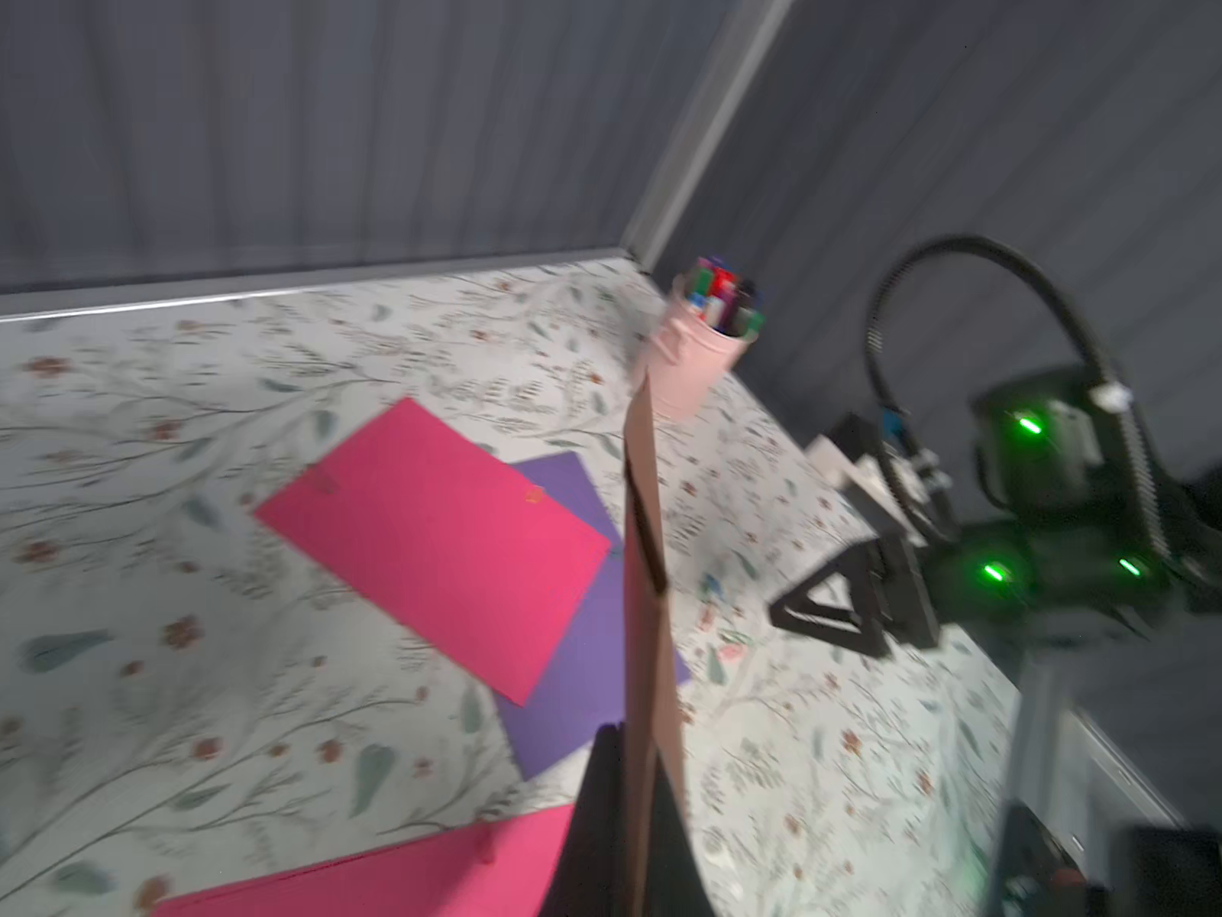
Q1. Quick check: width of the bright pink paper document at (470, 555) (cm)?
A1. Best guess: 14.3 cm.

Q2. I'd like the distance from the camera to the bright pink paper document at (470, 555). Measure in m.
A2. Roughly 0.379 m from the viewpoint.

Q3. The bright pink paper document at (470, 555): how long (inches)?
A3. Around 8.3 in long.

